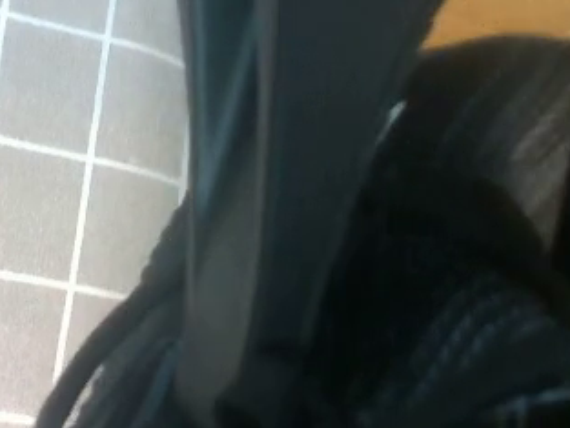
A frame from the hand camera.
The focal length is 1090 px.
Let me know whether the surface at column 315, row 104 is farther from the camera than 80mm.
Yes
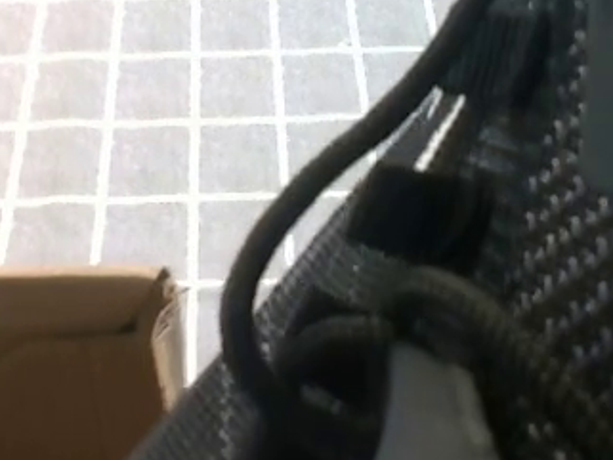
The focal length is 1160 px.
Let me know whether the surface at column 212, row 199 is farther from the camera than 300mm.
Yes
